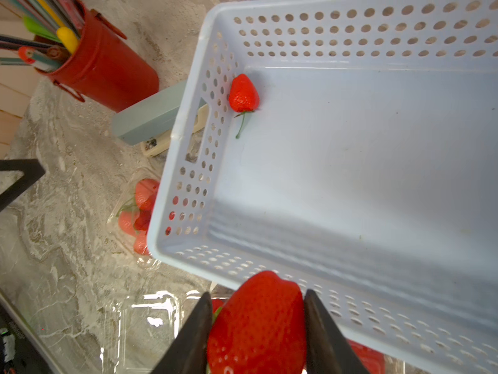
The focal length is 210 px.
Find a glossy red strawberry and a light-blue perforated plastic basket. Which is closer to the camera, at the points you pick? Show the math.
Glossy red strawberry: at (257, 327), depth ≈ 7.5 cm
Light-blue perforated plastic basket: at (393, 42), depth ≈ 21.5 cm
Comparison: 7.5 < 21.5
Closer: glossy red strawberry
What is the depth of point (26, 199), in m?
0.407
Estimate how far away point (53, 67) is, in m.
0.240
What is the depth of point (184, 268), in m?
0.187
